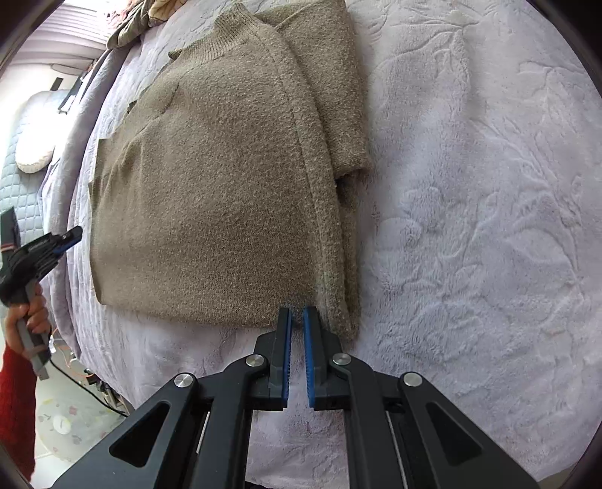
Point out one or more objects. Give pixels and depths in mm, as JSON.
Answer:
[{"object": "sweater", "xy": [211, 188], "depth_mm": 135}]

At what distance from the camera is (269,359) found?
82mm

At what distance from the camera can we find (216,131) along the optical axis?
0.434ft

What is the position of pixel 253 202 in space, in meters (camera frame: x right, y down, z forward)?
(-0.023, -0.030, 0.122)

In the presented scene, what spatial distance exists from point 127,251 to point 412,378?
0.896 feet

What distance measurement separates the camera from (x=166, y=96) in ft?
0.55

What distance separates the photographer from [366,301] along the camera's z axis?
0.338 ft

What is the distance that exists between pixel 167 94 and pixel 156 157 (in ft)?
0.25

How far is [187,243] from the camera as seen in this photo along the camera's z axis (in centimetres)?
14.8

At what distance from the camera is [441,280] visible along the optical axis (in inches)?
3.47

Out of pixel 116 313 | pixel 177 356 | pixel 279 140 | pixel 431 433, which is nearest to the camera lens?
pixel 431 433

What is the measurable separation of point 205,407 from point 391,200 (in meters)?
0.11

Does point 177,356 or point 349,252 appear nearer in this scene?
point 349,252

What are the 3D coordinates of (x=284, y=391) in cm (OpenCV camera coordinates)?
(-0.3, 4.4, 6.8)

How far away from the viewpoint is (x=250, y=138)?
0.12m

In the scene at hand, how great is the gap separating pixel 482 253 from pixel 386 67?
0.11m

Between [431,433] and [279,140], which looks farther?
[279,140]

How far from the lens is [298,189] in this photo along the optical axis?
0.362 feet
